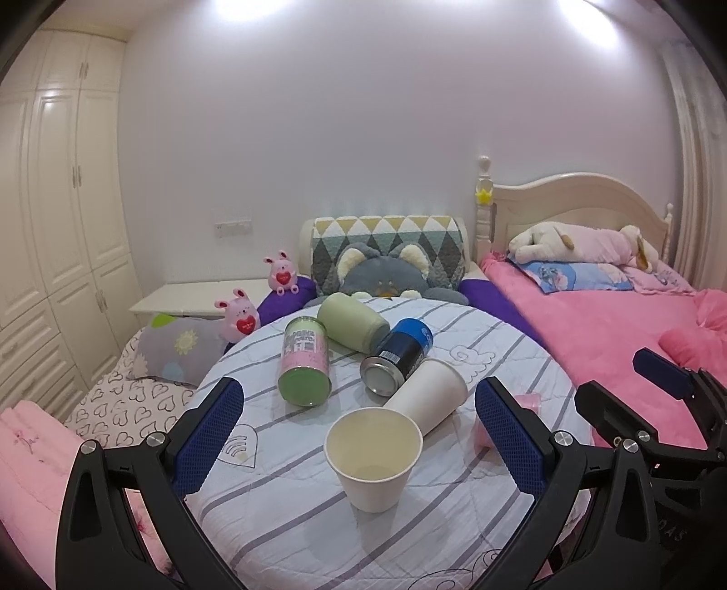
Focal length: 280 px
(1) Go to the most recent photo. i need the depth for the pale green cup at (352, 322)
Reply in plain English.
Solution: From the lens, the pale green cup at (352, 322) is about 42.7 cm away.
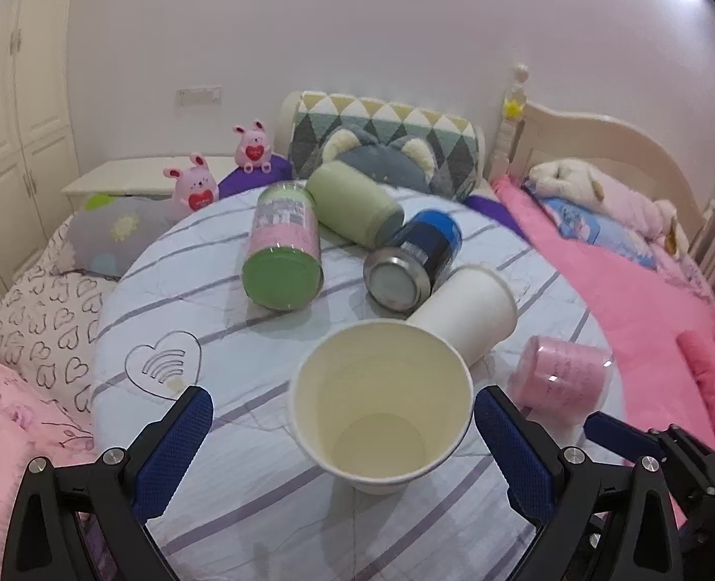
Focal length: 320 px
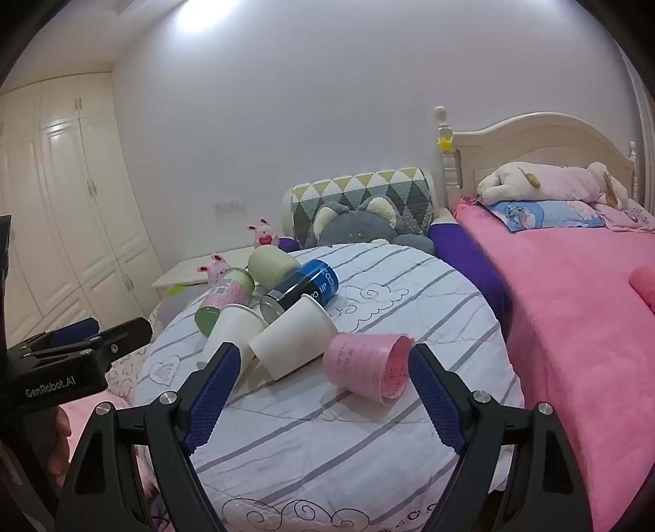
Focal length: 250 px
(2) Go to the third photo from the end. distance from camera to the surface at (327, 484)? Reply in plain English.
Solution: Measured from the camera, the surface at (327, 484) is 22.9 cm away.
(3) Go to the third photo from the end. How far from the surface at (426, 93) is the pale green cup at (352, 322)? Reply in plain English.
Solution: Measured point to point, the pale green cup at (352, 322) and the surface at (426, 93) are 118.8 cm apart.
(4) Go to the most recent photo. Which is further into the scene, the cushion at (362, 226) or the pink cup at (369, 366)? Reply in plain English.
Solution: Ranking the cushion at (362, 226) and the pink cup at (369, 366) by depth, the farther comes out as the cushion.
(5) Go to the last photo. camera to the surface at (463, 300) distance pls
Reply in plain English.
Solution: The photo places the surface at (463, 300) at a depth of 31.1 cm.
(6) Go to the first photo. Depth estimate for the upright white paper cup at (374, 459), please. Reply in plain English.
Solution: Relative to the camera, the upright white paper cup at (374, 459) sits at a depth of 23.9 cm.
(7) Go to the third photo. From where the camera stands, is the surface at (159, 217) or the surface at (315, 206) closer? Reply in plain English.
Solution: Between the surface at (315, 206) and the surface at (159, 217), the nearer to the camera turns out to be the surface at (315, 206).
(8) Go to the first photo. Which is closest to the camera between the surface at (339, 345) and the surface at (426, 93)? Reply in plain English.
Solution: Looking at the surface at (339, 345) and the surface at (426, 93), what sits nearer the lens is the surface at (339, 345).
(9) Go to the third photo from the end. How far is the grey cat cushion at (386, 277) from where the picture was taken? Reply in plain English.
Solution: The camera is separated from the grey cat cushion at (386, 277) by 104.3 cm.
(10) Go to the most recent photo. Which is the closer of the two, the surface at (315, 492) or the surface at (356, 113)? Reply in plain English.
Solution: In the comparison between the surface at (315, 492) and the surface at (356, 113), the closer to the camera is the surface at (315, 492).
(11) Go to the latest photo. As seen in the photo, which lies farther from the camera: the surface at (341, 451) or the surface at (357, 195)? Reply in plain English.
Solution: Between the surface at (357, 195) and the surface at (341, 451), the one that lies farther from the camera is the surface at (357, 195).
